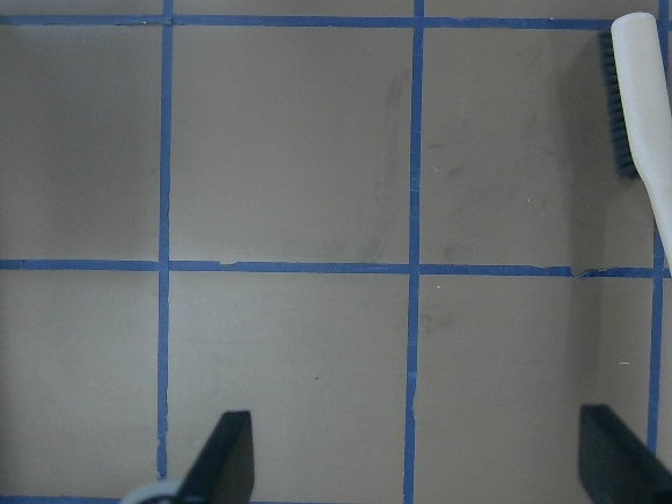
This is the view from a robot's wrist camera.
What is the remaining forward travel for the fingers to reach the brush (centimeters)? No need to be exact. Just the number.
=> 32
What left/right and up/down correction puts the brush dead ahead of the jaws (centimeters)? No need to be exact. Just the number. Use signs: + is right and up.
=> (+22, +11)
